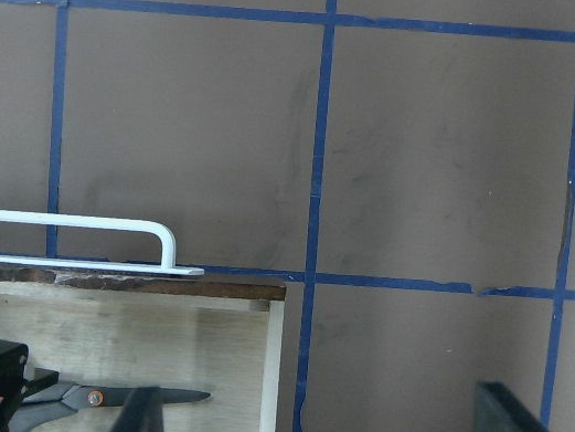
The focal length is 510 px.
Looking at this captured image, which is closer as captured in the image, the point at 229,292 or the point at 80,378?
the point at 229,292

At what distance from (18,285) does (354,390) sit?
320 mm

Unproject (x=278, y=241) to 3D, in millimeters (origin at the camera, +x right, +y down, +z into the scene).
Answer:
(-8, 24, 485)

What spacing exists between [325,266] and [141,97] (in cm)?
23.4

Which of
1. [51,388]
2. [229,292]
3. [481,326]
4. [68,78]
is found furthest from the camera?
[481,326]

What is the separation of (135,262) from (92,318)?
112mm

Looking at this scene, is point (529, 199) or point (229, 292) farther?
point (529, 199)

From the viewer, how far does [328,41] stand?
469 millimetres

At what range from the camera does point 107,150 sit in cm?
47.3

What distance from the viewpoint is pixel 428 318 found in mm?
495

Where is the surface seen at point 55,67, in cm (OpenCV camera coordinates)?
(-21.4, -13.7, 46.5)

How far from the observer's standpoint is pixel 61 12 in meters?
0.461

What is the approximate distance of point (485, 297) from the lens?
1.623 feet

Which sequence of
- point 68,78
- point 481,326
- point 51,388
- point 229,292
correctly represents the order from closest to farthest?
point 229,292 < point 51,388 < point 68,78 < point 481,326

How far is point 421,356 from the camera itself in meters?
0.499

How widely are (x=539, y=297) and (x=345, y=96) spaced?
268mm

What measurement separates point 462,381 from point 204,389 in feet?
0.871

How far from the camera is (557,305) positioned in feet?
1.631

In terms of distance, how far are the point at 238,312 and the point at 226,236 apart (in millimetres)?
122

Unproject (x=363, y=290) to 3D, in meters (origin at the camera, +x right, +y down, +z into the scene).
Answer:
(0.073, 0.071, 0.491)

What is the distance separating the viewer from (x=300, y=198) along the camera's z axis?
48.2 cm

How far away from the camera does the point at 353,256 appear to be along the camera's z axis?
488 millimetres

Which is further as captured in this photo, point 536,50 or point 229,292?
point 536,50
